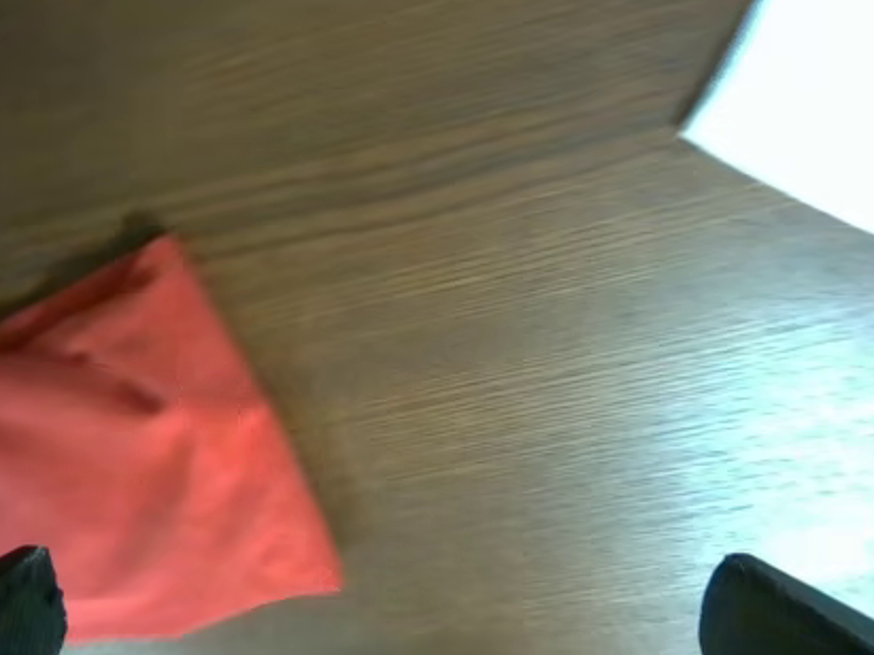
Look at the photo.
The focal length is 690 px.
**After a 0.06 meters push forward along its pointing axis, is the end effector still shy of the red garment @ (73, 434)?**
Yes.

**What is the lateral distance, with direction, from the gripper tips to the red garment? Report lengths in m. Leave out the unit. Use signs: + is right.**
-0.12

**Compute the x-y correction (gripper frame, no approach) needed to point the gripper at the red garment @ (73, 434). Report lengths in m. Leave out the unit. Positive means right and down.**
-0.12, 0.08

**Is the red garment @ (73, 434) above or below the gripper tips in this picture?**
Above.

